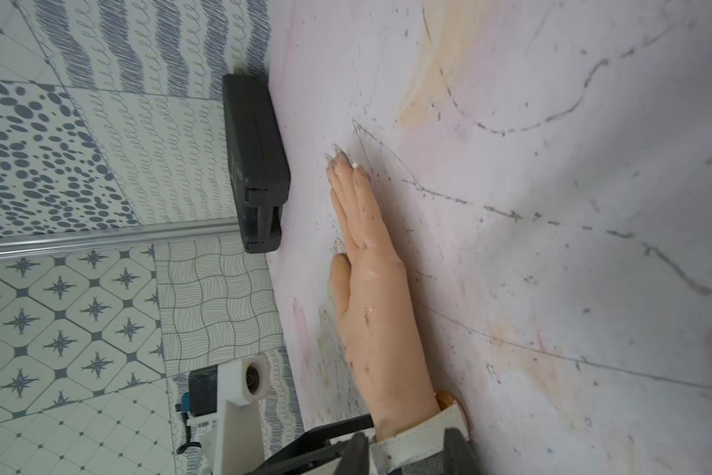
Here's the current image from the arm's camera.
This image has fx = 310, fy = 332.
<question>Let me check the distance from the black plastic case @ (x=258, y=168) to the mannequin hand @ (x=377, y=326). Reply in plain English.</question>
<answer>roughly 358 mm</answer>
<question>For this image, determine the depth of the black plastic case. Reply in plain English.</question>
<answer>The camera is 434 mm from the black plastic case.</answer>
